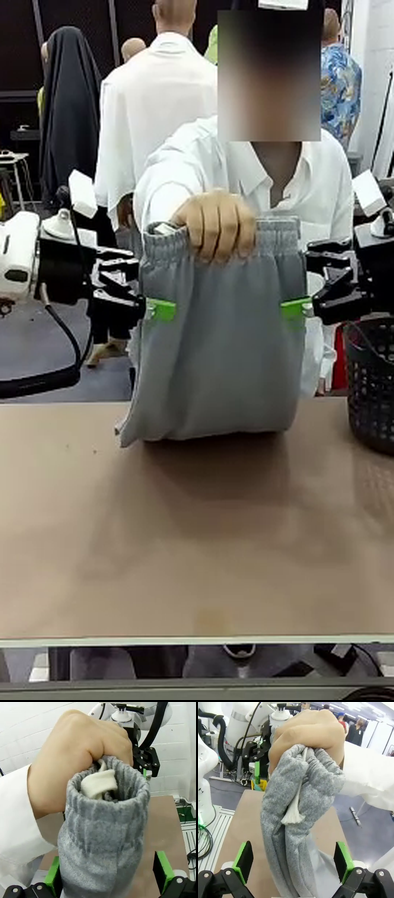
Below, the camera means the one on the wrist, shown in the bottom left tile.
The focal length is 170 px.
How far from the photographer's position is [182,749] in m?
1.550

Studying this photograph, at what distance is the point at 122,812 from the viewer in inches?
3.03

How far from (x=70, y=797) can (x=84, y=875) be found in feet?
0.194

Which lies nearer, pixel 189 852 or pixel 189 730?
pixel 189 852

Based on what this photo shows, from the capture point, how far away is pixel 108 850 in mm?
96

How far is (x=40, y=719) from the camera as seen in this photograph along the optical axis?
5.381ft

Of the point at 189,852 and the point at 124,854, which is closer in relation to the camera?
the point at 124,854

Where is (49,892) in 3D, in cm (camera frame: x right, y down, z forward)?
(-2.9, 5.5, 8.5)

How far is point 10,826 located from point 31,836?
2.2 centimetres

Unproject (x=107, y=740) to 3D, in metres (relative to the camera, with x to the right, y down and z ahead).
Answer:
(0.008, -0.047, 0.126)

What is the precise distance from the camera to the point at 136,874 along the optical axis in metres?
0.523

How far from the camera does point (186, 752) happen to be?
1544mm

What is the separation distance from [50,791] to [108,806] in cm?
6.6

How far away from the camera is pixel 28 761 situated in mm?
1964

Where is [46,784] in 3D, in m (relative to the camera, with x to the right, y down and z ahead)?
(-0.040, -0.012, 0.125)

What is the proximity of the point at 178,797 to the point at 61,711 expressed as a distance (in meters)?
1.672

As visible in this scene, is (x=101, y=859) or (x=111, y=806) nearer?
(x=111, y=806)

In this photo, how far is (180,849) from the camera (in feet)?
1.819

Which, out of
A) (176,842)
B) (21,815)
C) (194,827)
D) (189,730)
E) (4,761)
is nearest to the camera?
(21,815)

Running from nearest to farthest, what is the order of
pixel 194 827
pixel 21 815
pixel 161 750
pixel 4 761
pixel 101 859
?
pixel 101 859, pixel 21 815, pixel 194 827, pixel 161 750, pixel 4 761

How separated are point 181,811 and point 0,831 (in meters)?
1.759

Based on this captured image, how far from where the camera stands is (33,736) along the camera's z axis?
5.777 feet

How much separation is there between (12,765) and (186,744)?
2.174 m
